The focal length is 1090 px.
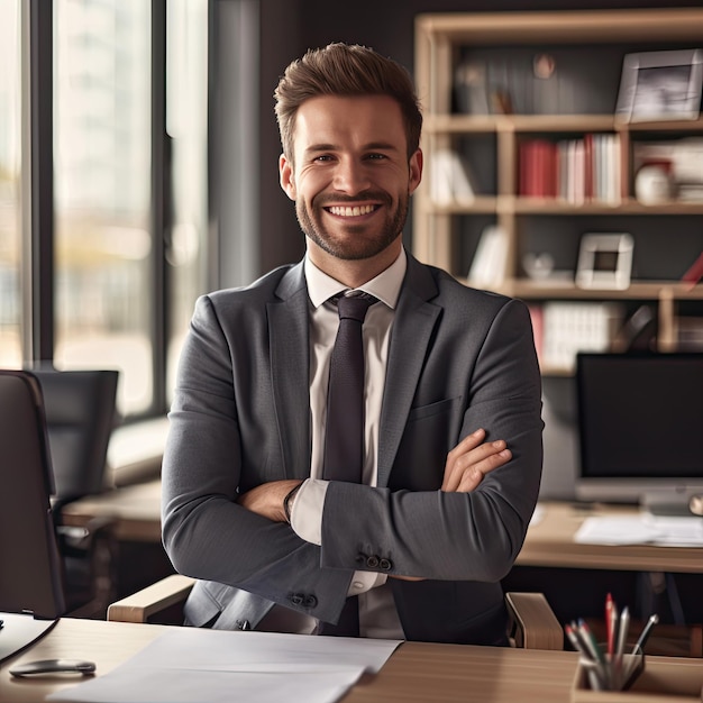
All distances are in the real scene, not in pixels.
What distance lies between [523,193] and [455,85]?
58 centimetres

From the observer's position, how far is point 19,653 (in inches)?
60.6

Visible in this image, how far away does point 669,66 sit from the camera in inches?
185

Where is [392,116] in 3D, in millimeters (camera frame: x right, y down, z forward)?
(73, -417, 1926)

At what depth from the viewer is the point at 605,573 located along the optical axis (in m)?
4.14

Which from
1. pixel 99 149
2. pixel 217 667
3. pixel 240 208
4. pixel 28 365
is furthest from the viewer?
pixel 240 208

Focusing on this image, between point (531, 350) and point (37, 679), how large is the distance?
0.99m

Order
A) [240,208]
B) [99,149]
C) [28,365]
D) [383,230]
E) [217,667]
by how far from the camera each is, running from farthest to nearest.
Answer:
1. [240,208]
2. [99,149]
3. [28,365]
4. [383,230]
5. [217,667]

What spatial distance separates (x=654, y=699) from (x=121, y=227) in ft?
10.8

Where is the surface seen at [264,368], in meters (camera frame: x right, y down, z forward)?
(-0.15, 0.03, 1.92)

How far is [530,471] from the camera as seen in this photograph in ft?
5.91

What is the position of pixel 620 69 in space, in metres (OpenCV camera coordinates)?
(1.22, -1.29, 4.95)

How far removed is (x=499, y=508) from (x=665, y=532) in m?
1.33

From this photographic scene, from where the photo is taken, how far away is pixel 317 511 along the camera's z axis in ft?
5.60

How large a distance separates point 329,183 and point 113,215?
7.57 ft

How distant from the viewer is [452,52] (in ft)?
16.3

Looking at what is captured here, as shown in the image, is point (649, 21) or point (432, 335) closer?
point (432, 335)

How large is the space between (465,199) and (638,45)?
1053 millimetres

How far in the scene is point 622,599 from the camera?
13.4 ft

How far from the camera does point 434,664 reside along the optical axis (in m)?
1.49

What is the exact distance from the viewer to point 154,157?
427 cm

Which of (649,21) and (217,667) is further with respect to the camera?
(649,21)

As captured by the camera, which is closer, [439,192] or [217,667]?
[217,667]
